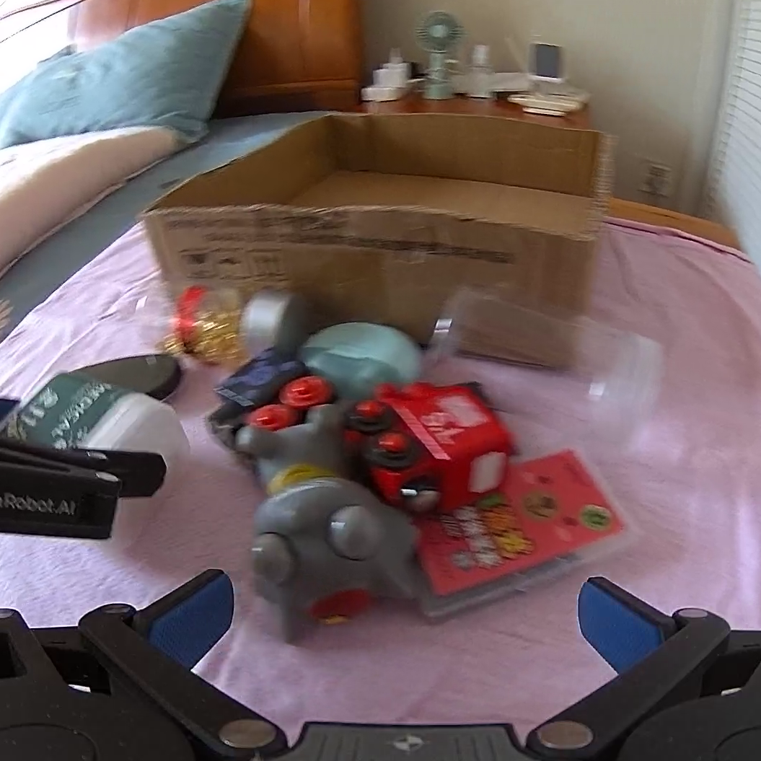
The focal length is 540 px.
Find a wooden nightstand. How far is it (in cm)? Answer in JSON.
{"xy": [411, 103], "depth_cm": 93.8}
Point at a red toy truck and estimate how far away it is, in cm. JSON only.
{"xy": [435, 449], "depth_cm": 18.3}
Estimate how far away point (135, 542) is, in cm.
20.7
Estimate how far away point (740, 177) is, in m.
0.846
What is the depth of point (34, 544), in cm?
20.6
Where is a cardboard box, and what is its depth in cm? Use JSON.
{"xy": [371, 217], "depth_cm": 22.5}
